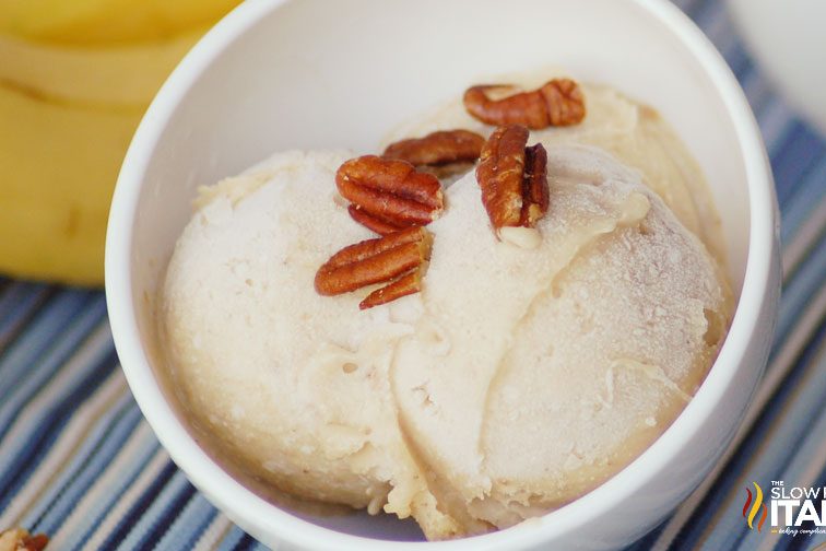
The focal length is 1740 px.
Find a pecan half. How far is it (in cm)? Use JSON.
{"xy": [527, 104], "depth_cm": 34.5}
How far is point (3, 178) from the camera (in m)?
0.37
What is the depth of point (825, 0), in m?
0.34
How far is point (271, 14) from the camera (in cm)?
34.6
